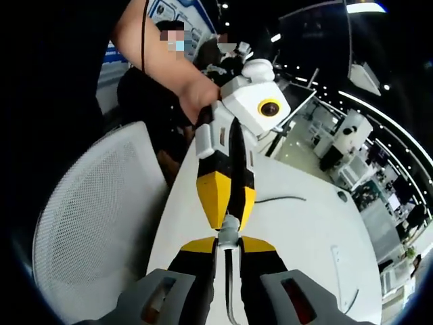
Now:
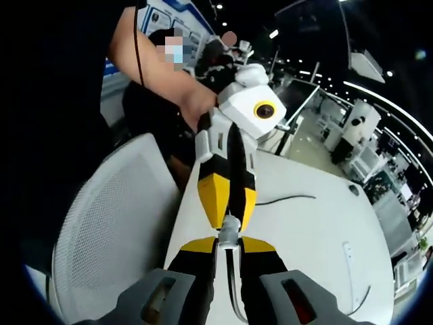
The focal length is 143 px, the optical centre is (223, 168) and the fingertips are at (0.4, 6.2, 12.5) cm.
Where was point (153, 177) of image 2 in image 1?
[141, 170]
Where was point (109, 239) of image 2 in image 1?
[92, 231]
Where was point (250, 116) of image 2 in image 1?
[254, 112]
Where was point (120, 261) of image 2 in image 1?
[103, 254]
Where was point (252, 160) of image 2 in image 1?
[252, 158]
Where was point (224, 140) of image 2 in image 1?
[226, 136]
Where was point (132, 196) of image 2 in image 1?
[118, 187]
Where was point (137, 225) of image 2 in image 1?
[122, 218]
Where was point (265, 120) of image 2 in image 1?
[269, 118]
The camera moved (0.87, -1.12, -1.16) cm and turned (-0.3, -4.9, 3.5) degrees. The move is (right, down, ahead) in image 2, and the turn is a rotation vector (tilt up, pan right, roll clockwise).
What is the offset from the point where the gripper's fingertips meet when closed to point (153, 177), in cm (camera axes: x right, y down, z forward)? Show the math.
Match in image 1: (141, 170)
Lens distortion: too large to triangulate
Depth ≈ 32.3 cm
Right of the camera ≈ -17.3 cm
Down from the camera ≈ 2.3 cm
Offset = (right, down, depth) − fingertips = (-17.3, 2.3, 32.3) − (0.4, 6.2, 12.5) = (-17.7, -3.9, 19.8) cm
Between the fingers? no
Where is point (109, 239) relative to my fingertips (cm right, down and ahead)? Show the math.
Match in image 1: (92, 231)
Lens distortion: too large to triangulate
Depth ≈ 17.0 cm
Right of the camera ≈ -20.1 cm
Down from the camera ≈ 12.6 cm
Offset = (right, down, depth) − fingertips = (-20.1, 12.6, 17.0) − (0.4, 6.2, 12.5) = (-20.5, 6.4, 4.5) cm
Between the fingers? no
